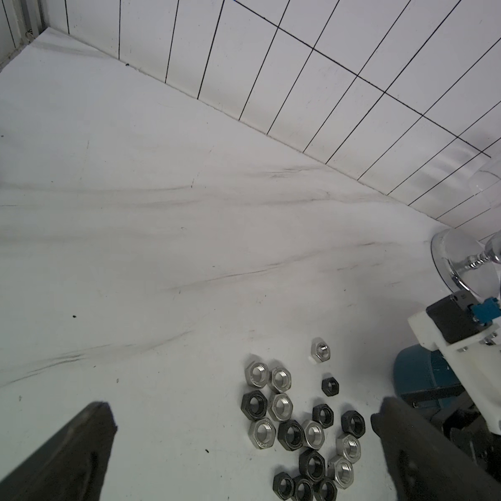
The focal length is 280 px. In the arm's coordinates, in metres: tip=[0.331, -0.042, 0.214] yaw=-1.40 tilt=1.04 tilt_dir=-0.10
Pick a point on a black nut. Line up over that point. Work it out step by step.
Black nut: pixel (255, 402)
Going straight down, the gripper lands at: (147, 416)
Gap right in the image ≈ 0.108 m
Gap up in the image ≈ 0.012 m
Image right, in the arm's axes = (cos(yaw), sin(yaw)) = (cos(-1.40), sin(-1.40)) = (0.170, -0.985)
Image up, in the arm's axes = (-sin(yaw), cos(yaw)) = (0.985, 0.170)
Move = gap right · image right + gap up · image up = 0.108 · (0.170, -0.985) + 0.012 · (0.985, 0.170) = (0.030, -0.104) m
Target = tip + move = (0.331, -0.042) + (0.030, -0.104) = (0.361, -0.146) m
Distance to move = √(0.030² + (-0.104)²) = 0.108 m
Already lined up (within 0.02 m)? 0.108 ≥ 0.02, so no
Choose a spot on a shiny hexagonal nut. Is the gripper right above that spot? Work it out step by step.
Shiny hexagonal nut: pixel (261, 430)
Going straight down, the gripper lands at: (147, 416)
Gap right in the image ≈ 0.113 m
Gap up in the image ≈ -0.011 m
Image right, in the arm's axes = (cos(yaw), sin(yaw)) = (cos(-1.40), sin(-1.40)) = (0.170, -0.985)
Image up, in the arm's axes = (-sin(yaw), cos(yaw)) = (0.985, 0.170)
Move = gap right · image right + gap up · image up = 0.113 · (0.170, -0.985) + (-0.011) · (0.985, 0.170) = (0.008, -0.113) m
Target = tip + move = (0.331, -0.042) + (0.008, -0.113) = (0.339, -0.155) m
Distance to move = √(0.008² + (-0.113)²) = 0.113 m
Lined up (within 0.02 m)? 0.113 ≥ 0.02, so no
